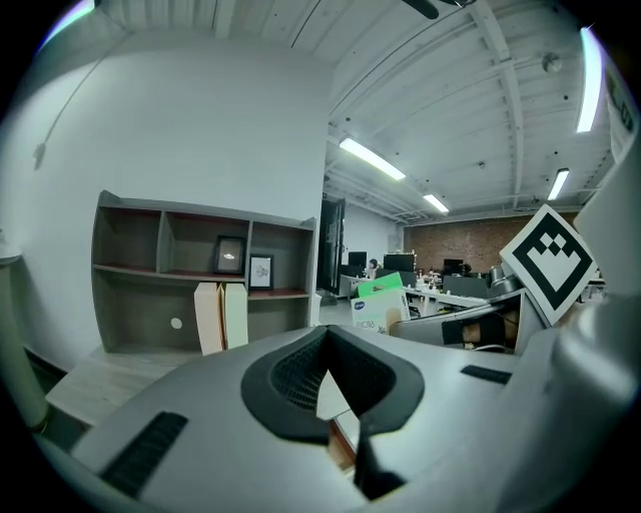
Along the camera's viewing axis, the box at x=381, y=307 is 0.18 m out.
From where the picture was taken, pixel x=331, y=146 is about 2.02 m away.
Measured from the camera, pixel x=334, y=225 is 3.71 m away.
